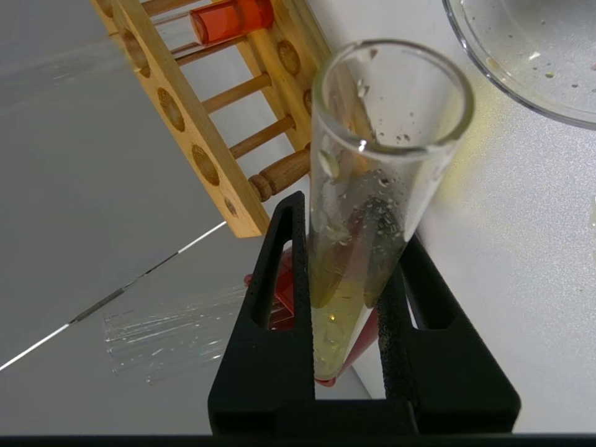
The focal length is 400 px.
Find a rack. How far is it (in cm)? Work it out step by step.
Position in the image: (284, 50)
Edges: (165, 124), (318, 29)
Apparent size = √((318 - 165)² + (124 - 29)²) = 180 px
Physical size ≈ 9.3 cm
Distance = focal length · physical size / apparent size = 400 · 9.3 / 180 = 20.7 cm
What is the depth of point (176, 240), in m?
0.394
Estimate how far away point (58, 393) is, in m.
0.343
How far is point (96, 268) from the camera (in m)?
0.361
